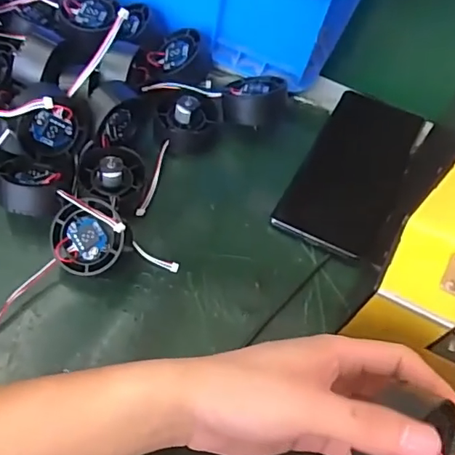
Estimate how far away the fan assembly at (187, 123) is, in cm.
42.0
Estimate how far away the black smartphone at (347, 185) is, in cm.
42.1
